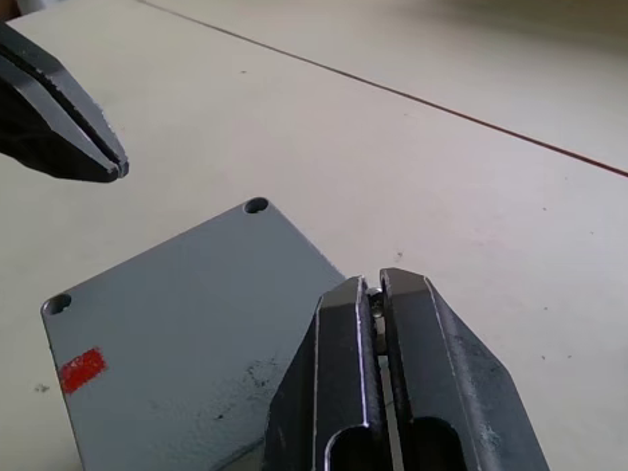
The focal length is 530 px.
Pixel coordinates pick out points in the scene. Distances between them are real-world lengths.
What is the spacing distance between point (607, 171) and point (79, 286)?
0.219m

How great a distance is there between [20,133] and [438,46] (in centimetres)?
28.3

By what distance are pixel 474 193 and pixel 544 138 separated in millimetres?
58

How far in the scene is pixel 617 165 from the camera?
0.233 m

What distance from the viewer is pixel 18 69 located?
0.141 meters

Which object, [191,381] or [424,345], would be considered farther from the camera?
[191,381]

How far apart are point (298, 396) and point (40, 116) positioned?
0.371ft

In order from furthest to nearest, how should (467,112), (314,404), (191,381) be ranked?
(467,112) > (191,381) > (314,404)

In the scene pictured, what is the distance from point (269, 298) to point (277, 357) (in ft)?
0.061

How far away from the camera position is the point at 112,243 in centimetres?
24.0

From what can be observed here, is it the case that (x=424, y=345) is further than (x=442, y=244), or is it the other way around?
(x=442, y=244)

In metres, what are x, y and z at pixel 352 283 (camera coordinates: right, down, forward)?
(0.008, 0.011, 0.113)

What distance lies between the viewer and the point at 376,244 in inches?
8.36

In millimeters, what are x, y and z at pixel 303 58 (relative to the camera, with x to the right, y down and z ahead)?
(-6, -122, 370)

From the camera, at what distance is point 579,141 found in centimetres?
25.0

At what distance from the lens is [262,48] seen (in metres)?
0.396

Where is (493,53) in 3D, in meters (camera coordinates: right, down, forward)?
(0.116, -0.117, 0.337)

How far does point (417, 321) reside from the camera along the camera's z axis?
0.252 ft

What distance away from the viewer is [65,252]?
239 millimetres

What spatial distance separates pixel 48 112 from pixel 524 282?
0.162 meters

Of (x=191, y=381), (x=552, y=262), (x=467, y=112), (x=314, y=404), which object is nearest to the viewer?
(x=314, y=404)

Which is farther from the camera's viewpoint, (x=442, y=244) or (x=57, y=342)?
(x=442, y=244)

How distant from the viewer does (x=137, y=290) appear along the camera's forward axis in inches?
5.46
